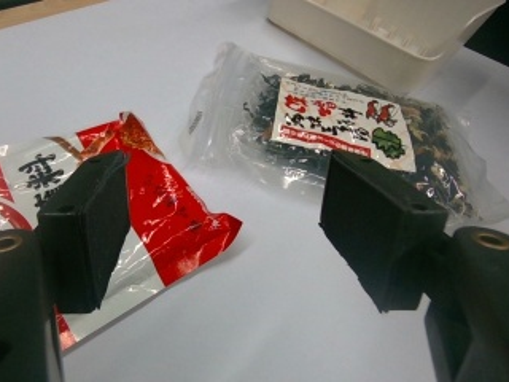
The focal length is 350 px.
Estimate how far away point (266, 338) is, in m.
0.206
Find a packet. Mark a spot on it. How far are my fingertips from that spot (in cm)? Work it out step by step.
Where the fingertips would meet: at (220, 176), depth ≈ 10.8 cm
Packet: at (279, 112), depth ≈ 31.1 cm
Ahead = object depth - fingertip depth = 31.1 - 10.8 = 20.3 cm
Right of the fingertips ≈ 6.2 cm
Down from the fingertips ≈ -6.6 cm
Straight-line distance = √(ahead² + right² + down²) = √(20.3² + 6.2² + (-6.6)²) = 22.2 cm
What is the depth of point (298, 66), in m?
0.377
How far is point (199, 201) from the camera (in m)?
0.240
